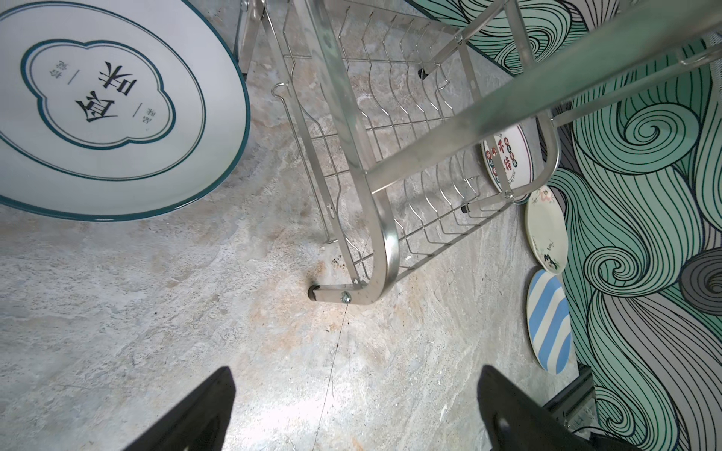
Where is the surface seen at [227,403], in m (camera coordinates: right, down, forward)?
(-0.045, 0.056, 0.088)

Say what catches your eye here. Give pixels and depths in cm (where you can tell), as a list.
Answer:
- red-character plate [508,160]
- teal-rimmed plate [106,106]: 20.0 cm

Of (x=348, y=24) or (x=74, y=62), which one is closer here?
(x=74, y=62)

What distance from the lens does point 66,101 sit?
18.7 centimetres

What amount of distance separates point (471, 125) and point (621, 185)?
79.7cm

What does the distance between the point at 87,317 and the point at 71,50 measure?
188mm

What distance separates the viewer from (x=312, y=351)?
262mm

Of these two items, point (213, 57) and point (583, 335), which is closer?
point (213, 57)

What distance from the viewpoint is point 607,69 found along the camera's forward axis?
6.2cm

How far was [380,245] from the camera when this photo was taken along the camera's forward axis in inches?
5.77

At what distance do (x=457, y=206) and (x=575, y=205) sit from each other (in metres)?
0.482

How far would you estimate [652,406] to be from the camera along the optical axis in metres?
0.566

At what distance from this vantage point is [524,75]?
0.241ft

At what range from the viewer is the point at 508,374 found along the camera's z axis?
449 millimetres

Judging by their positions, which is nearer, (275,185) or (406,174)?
(406,174)

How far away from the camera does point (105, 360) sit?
0.180 meters

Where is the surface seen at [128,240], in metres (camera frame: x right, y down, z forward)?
(-0.177, 0.006, 0.197)

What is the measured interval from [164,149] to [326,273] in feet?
0.604
